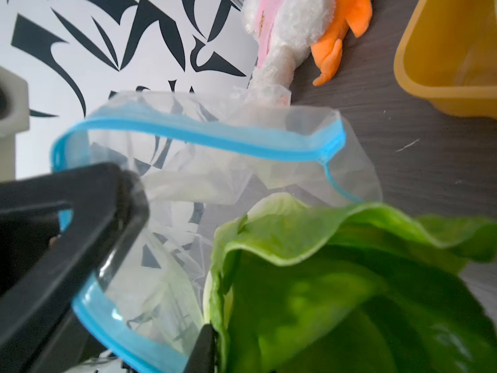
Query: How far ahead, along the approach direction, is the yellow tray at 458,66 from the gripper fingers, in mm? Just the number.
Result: 195
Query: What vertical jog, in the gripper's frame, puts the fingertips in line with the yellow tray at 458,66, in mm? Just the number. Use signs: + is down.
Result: -101
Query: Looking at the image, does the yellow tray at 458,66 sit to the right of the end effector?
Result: yes
